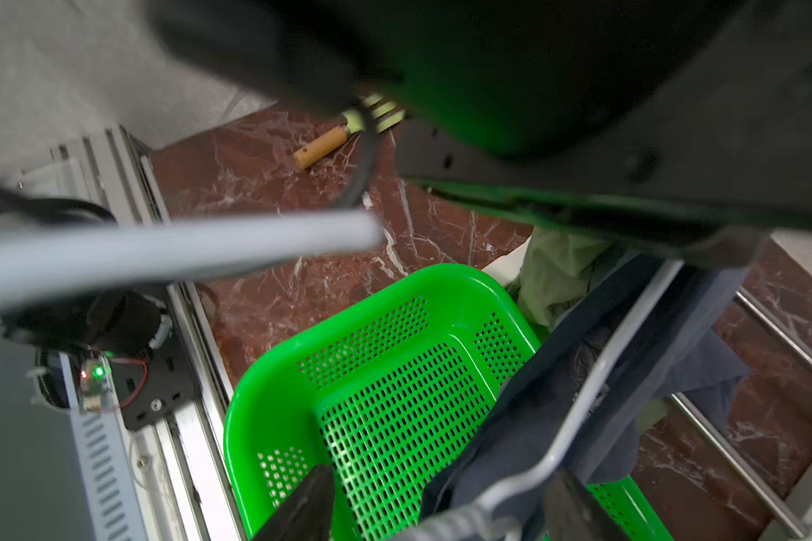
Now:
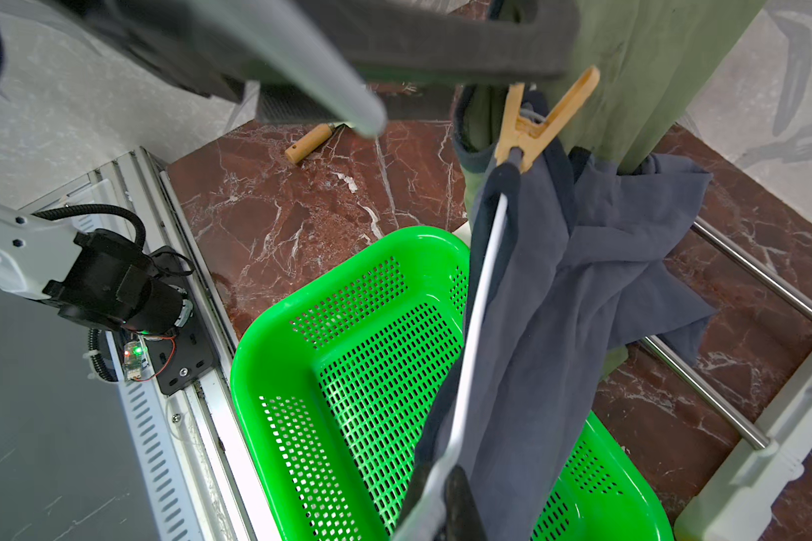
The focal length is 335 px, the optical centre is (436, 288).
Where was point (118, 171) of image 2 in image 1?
[89, 151]
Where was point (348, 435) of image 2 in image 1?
[351, 494]
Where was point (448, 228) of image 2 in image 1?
[472, 261]
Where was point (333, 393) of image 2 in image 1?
[336, 442]
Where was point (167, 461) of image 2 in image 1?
[127, 515]
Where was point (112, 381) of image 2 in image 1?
[63, 409]
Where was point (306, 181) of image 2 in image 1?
[315, 189]
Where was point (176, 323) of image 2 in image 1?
[151, 344]
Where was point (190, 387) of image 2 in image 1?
[162, 423]
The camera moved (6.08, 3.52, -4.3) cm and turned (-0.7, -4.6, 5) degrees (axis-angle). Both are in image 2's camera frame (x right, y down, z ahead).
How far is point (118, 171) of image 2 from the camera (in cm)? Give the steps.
Match in image 1: (89, 151)
Lens distortion: small, but non-square pixels can throw off triangulation
Estimated depth ~ 55.9 cm
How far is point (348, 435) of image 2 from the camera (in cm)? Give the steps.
Match in image 1: (351, 494)
Lens distortion: small, but non-square pixels can throw off triangulation
Estimated depth ~ 38.0 cm
